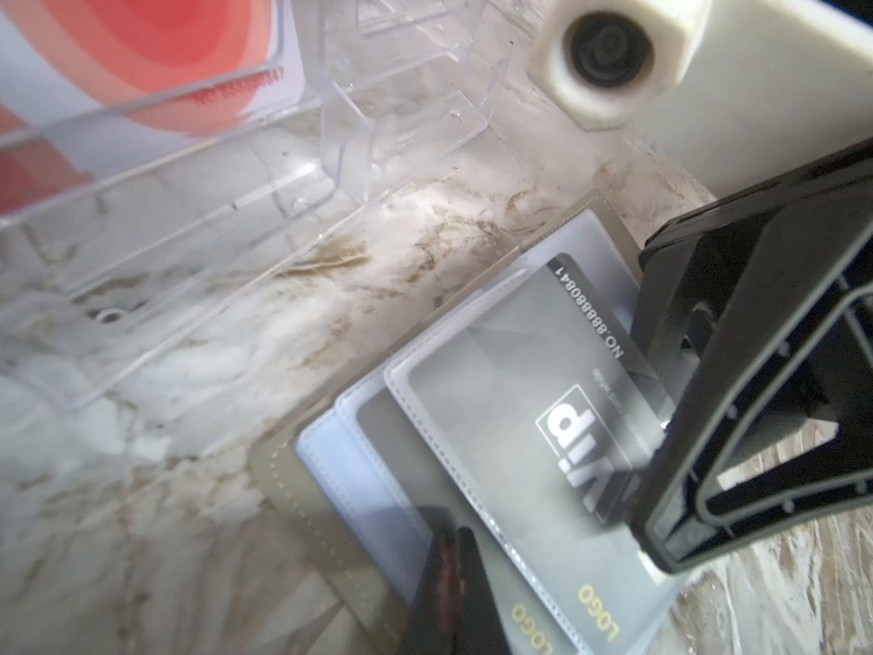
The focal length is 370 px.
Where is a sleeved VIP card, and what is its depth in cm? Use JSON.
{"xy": [530, 392], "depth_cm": 9.5}
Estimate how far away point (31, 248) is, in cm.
8.8
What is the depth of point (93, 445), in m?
0.080
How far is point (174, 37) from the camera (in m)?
0.075
